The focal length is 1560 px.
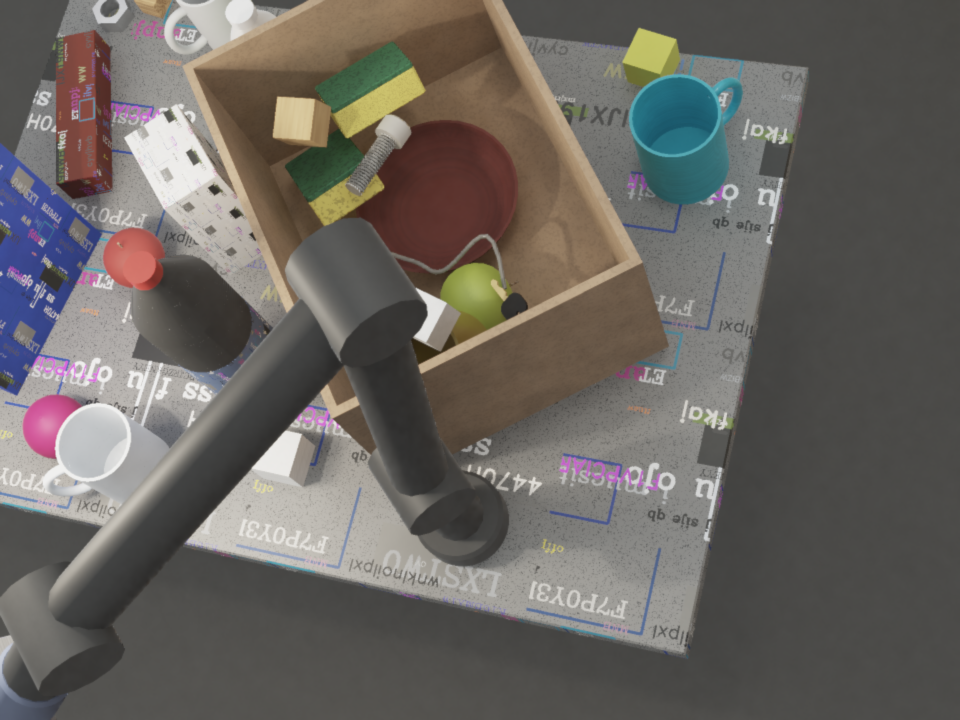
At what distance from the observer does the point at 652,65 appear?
159.4 centimetres

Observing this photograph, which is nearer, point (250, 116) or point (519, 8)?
point (250, 116)

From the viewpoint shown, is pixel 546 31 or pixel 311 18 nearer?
pixel 311 18

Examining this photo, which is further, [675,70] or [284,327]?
[675,70]

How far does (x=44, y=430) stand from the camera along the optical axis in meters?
1.59

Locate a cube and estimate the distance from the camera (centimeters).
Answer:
(301, 121), 148.9 centimeters

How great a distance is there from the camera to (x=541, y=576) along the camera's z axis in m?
1.49

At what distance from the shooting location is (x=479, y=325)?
1.50 m

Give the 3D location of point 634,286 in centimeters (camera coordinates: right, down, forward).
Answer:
(13.6, -6.5, 137.3)

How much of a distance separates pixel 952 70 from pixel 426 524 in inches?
54.79

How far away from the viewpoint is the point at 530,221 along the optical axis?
5.286 ft

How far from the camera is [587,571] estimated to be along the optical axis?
1484mm

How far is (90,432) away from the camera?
1579mm

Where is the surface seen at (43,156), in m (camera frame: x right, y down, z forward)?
(-0.496, -0.231, 1.773)

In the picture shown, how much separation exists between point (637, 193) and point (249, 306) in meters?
0.41

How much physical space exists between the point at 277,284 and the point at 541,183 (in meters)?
0.35

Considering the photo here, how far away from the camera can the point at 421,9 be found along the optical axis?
1.57 m

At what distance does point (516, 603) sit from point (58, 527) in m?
1.18
